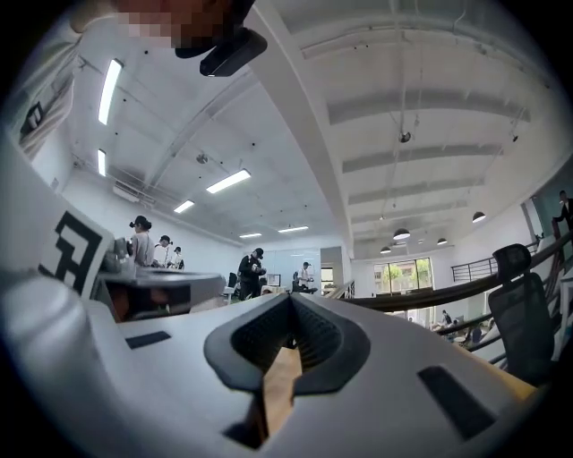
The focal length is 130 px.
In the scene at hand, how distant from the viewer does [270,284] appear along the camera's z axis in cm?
560.2

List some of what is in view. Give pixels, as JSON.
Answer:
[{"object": "black office chair", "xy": [521, 312]}]

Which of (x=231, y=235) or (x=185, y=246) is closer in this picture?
(x=185, y=246)

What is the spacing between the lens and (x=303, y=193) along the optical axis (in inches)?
169.46

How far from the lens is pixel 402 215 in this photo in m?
4.664

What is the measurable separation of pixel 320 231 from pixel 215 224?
16.078 feet

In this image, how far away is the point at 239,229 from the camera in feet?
22.101

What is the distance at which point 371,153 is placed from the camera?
107.41 inches

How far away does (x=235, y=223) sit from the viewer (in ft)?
21.768

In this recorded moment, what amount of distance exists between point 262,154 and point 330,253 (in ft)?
15.074

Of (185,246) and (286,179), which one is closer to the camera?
(286,179)

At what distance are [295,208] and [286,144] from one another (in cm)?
282.7

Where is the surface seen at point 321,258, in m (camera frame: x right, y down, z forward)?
(1.406, 1.350, 5.671)

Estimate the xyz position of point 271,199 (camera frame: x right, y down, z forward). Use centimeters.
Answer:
(-62.4, -96.0, 471.3)

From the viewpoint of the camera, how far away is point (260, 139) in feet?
8.215

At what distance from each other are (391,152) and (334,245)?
4.007 metres

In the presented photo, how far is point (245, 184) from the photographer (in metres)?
3.915

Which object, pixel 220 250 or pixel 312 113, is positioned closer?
pixel 312 113
